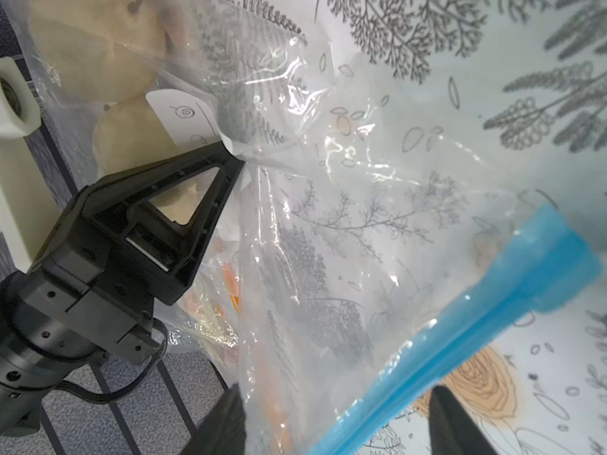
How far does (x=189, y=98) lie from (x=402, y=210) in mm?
139

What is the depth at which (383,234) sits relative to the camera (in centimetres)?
14.5

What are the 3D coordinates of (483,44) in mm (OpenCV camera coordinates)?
(42, -39, 82)

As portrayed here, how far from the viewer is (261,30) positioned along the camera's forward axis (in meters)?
0.154

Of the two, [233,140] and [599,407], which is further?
[233,140]

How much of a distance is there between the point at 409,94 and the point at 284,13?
63 millimetres

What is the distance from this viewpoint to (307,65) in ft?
0.457

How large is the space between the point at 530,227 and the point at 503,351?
0.046 meters

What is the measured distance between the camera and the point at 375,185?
0.447ft

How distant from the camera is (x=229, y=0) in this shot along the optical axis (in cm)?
16.6

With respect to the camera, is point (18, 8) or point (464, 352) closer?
point (464, 352)

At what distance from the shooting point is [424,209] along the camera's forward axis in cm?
12.1

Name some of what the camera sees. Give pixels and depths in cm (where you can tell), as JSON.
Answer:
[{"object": "blue zip strip", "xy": [488, 301]}, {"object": "pear", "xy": [86, 18], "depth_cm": 20.7}, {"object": "zip-top bag", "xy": [341, 232], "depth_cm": 17.1}]

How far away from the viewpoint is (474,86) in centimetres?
8.8

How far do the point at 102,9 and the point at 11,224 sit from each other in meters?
0.114

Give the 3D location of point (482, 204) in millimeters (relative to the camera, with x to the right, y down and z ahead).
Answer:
(50, -6, 101)

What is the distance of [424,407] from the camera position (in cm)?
17.7
